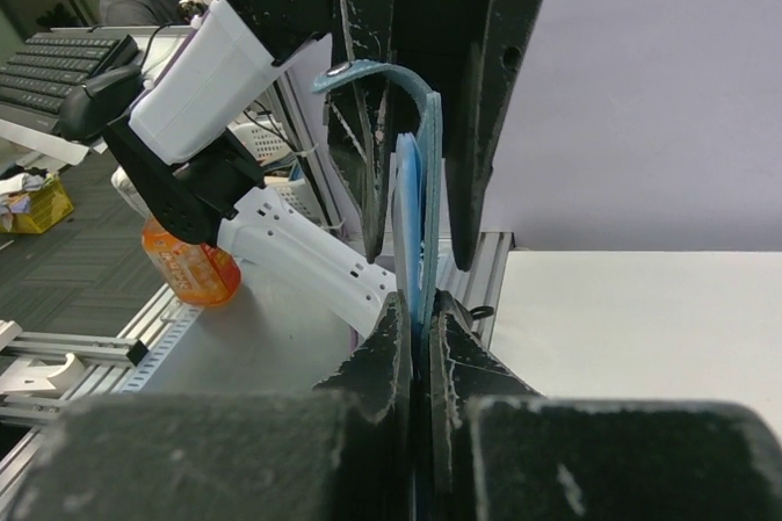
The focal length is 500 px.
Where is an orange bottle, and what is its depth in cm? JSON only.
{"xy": [201, 272], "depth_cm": 74.7}
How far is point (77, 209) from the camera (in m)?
3.105
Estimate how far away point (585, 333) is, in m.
0.610
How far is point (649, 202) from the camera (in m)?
0.700
